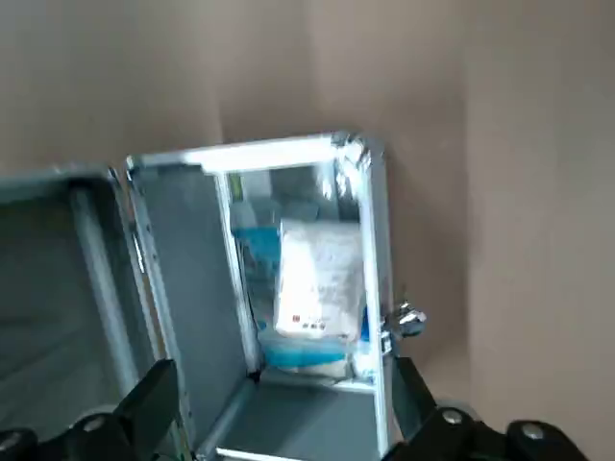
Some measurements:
Aiming the tool tip at the gauze at (x=319, y=279) without moving forward requires 1.6cm to the right and 0.2cm up.
The forward offset of the gauze at (x=319, y=279) from the gripper's fingertips along the approach axis is 13.7cm.
